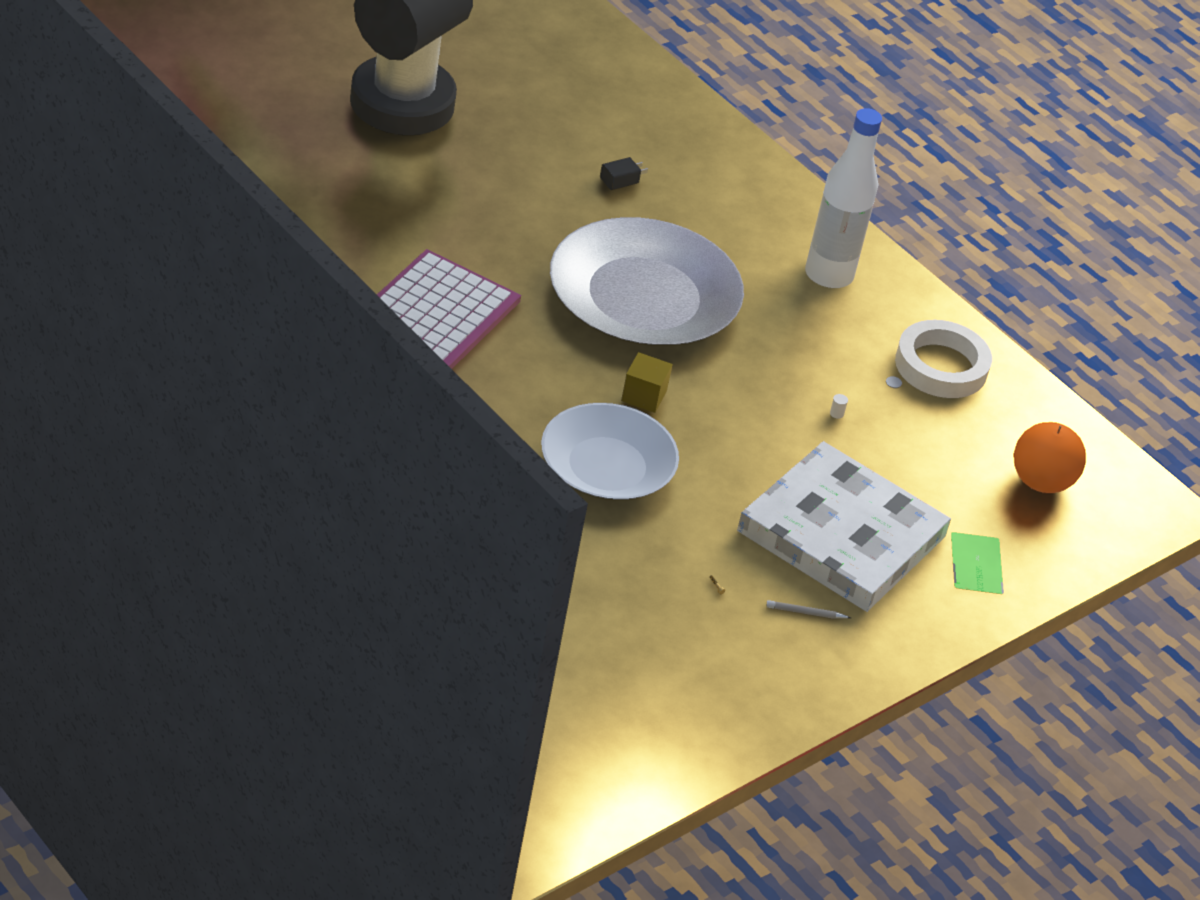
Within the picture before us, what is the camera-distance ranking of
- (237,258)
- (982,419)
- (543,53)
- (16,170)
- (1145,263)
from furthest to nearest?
(1145,263) > (543,53) > (982,419) > (16,170) > (237,258)

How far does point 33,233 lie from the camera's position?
9.565ft

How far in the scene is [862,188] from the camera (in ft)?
10.911

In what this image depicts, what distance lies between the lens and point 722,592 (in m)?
3.020

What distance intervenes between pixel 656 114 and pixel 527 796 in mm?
1314

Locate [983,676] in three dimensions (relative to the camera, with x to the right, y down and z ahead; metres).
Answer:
(0.526, 0.310, 3.956)

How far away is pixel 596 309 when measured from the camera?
332.2cm

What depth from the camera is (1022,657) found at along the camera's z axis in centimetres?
399.4

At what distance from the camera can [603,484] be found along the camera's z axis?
311.3 cm

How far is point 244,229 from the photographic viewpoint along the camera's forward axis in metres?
2.553

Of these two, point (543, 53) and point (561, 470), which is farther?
point (543, 53)

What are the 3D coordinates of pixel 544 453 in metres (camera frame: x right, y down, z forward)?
(-0.060, 0.004, 3.105)

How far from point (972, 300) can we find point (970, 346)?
122.1cm

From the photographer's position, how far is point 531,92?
362.1cm

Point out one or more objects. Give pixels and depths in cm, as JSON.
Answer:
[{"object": "charger", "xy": [621, 173], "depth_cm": 348.9}, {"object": "bottle", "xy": [846, 207], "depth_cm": 334.0}]

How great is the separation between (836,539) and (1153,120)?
7.069ft

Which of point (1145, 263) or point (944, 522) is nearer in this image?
point (944, 522)

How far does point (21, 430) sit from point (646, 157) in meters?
0.878
